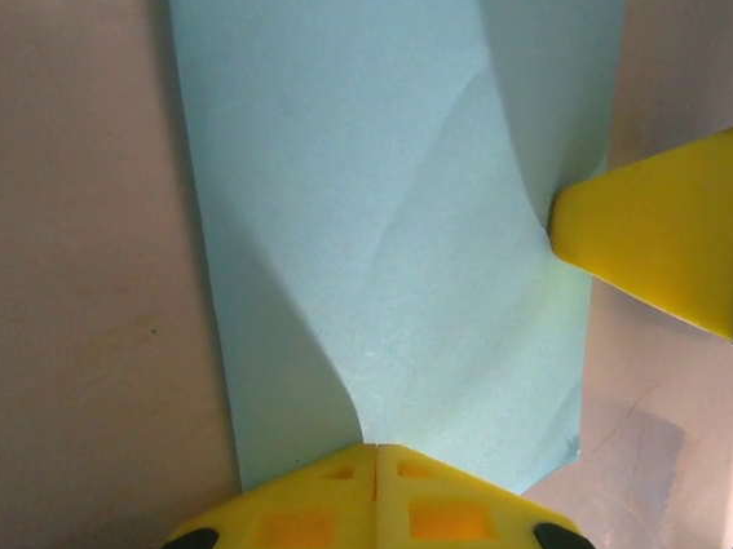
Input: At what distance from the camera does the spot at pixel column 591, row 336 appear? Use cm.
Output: 13.6 cm.
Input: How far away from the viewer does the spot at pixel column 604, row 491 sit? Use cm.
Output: 17.1 cm.
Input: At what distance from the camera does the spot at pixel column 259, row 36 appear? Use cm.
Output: 6.1 cm.
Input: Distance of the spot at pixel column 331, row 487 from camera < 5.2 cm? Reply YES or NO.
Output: NO.
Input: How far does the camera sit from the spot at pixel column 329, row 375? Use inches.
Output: 3.2 in.
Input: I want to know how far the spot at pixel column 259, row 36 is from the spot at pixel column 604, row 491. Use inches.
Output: 7.0 in.
